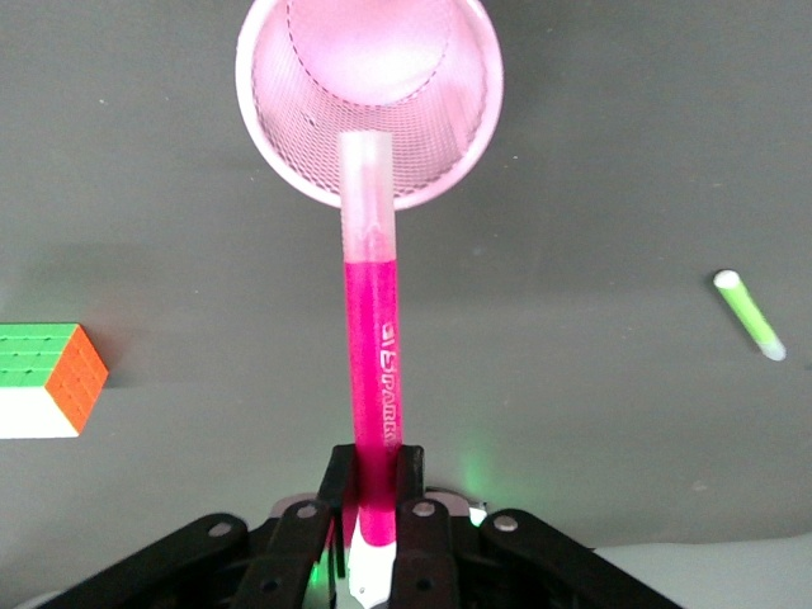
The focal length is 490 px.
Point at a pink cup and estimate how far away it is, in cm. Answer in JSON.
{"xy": [273, 140], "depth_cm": 18.3}
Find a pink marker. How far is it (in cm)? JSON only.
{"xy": [372, 367], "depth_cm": 14.5}
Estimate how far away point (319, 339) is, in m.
0.389
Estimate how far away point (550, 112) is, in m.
0.274
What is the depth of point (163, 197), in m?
0.295
